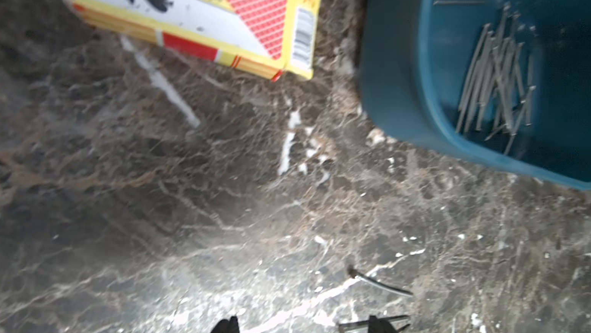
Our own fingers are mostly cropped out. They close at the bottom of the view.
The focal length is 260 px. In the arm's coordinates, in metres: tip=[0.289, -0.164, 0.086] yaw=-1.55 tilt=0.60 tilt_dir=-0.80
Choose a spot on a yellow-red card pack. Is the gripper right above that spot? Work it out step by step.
Yellow-red card pack: pixel (223, 15)
Going straight down, the gripper lands at: (253, 265)
Error right in the picture ≈ -0.019 m
Error up in the picture ≈ 0.123 m
Picture right, in the arm's axes = (cos(yaw), sin(yaw)) = (cos(-1.55), sin(-1.55)) = (0.021, -1.000)
Picture up, in the arm's axes = (-sin(yaw), cos(yaw)) = (1.000, 0.021)
Move = error right * picture right + error up * picture up = -0.019 * (0.021, -1.000) + 0.123 * (1.000, 0.021) = (0.123, 0.022) m
Goal = tip + move = (0.289, -0.164) + (0.123, 0.022) = (0.412, -0.142) m
Distance to move = sqrt(0.123^2 + 0.022^2) = 0.125 m
Lined up (within 0.02 m)? 0.125 >= 0.02, so no
